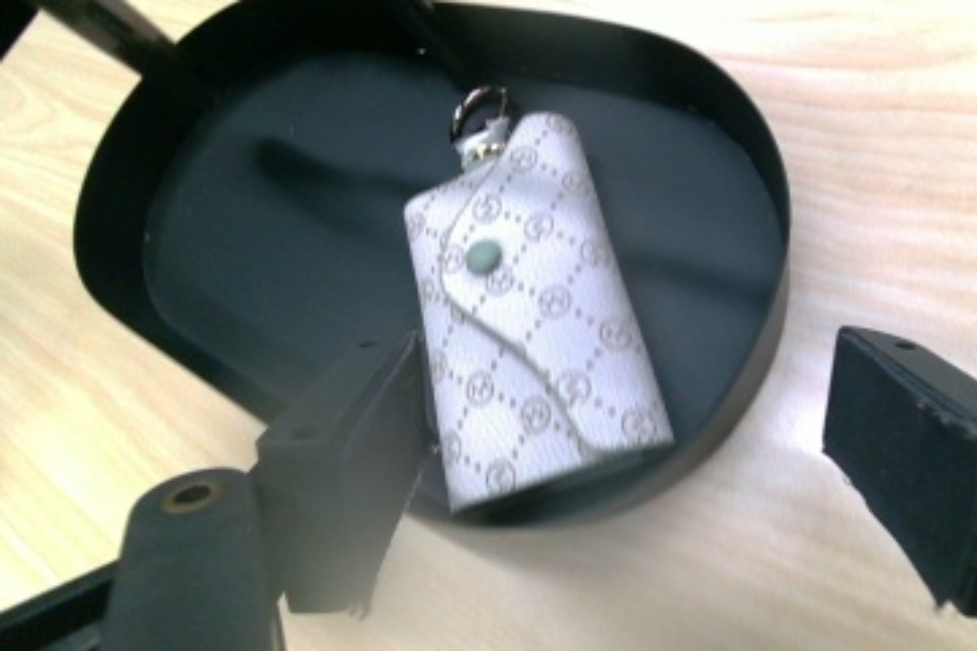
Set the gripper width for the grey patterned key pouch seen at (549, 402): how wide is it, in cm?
around 5.9 cm
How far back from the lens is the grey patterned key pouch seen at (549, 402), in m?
around 0.149 m
